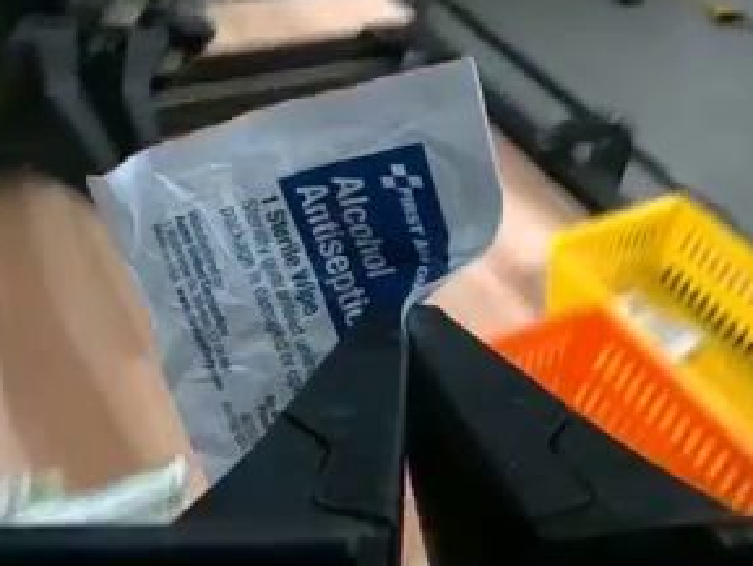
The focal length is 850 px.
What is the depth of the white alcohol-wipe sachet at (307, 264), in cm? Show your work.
Actual span ~ 5.1 cm
Endpoints: (151, 326), (500, 189)
Span in the image = sqrt((500 - 151)**2 + (326 - 189)**2) = 375 px
Depth = focal length * actual span / span in the image = 850 * 5.1 / 375 = 11.6 cm
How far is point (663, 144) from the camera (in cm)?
223.3
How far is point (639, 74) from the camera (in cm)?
254.0
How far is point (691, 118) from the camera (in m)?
2.370
